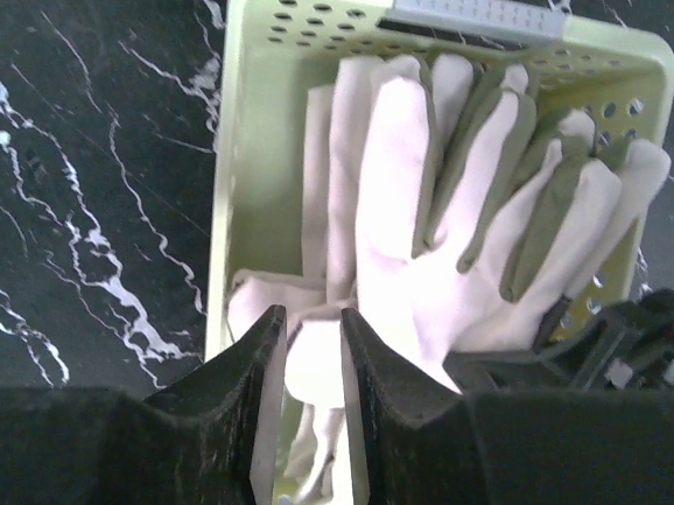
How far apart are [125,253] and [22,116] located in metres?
0.089

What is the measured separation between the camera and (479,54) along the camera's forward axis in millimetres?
226

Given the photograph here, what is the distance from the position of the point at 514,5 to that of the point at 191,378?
201 mm

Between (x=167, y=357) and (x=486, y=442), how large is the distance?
27.1 cm

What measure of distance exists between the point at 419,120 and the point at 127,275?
7.15 inches

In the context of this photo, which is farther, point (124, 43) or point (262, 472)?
point (124, 43)

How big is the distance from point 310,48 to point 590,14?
0.192 metres

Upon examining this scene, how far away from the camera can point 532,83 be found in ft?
0.748

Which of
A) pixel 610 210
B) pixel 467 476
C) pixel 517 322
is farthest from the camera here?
pixel 517 322

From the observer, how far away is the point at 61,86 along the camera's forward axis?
235 mm

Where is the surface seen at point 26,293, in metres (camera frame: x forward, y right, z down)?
(0.247, -0.175, 0.023)

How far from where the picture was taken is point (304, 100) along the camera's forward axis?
10.34 inches

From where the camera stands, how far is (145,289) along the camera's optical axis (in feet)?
0.862

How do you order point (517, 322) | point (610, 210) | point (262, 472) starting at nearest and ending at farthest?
point (262, 472), point (610, 210), point (517, 322)

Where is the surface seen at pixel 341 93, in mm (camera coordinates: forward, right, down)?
(227, 2, -78)

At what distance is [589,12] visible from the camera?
11.82 inches

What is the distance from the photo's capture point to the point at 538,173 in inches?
8.85

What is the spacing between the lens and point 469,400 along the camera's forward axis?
1.34 inches

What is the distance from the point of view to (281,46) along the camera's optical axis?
24.0 centimetres

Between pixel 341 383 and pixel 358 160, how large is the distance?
0.112 m

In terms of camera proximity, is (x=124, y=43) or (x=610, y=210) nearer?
(x=610, y=210)

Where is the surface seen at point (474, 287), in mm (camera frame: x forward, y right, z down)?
(245, 72, 19)

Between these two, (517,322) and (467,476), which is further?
(517,322)
